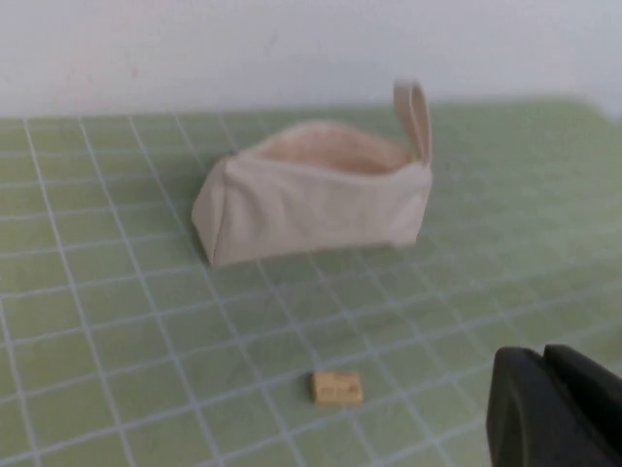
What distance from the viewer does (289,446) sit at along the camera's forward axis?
0.376 m

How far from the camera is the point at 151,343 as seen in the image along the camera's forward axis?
1.333ft

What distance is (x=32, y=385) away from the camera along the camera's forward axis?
0.362 meters

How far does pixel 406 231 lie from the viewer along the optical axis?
20.29 inches

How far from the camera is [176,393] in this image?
38.3 centimetres

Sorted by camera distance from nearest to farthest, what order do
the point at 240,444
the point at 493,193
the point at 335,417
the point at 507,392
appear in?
the point at 507,392 < the point at 240,444 < the point at 335,417 < the point at 493,193

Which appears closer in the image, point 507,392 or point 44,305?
point 507,392

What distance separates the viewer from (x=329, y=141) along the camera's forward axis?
505 mm

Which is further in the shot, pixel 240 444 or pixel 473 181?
pixel 473 181

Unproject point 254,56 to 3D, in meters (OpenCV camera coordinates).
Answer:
(-0.058, -0.203, 0.648)

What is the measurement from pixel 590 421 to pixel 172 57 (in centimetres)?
58.5

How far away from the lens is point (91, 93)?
23.01 inches

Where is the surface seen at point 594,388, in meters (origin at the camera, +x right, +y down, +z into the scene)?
(0.045, 0.023, 0.093)

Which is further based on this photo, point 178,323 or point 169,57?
point 169,57

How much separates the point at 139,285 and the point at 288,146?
16.1cm

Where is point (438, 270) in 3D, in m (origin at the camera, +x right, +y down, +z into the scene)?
(0.124, 0.028, 0.553)

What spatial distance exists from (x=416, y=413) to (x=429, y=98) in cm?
54.0

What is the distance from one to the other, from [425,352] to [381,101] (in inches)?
16.86

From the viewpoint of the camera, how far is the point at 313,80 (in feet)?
2.337

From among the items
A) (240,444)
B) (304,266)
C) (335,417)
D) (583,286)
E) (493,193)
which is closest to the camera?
(240,444)

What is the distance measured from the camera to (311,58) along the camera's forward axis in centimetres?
68.9

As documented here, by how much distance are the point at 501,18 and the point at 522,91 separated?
17.2cm

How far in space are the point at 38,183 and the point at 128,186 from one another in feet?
0.236
